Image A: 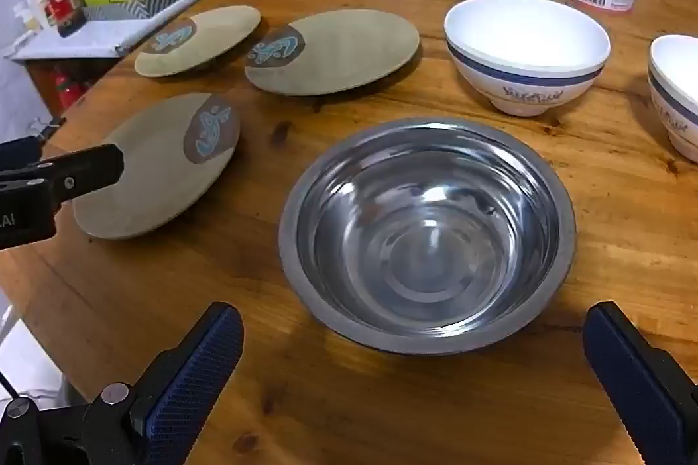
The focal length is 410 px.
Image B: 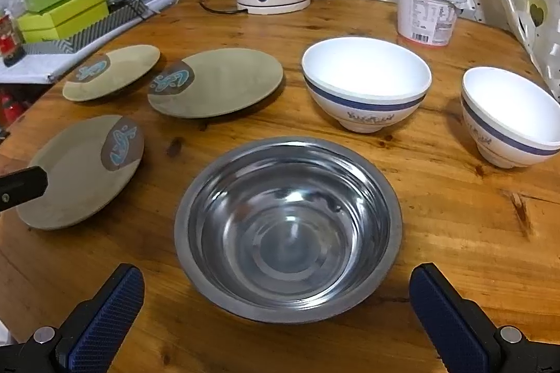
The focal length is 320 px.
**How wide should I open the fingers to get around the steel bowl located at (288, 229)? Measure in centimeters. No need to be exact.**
13 cm

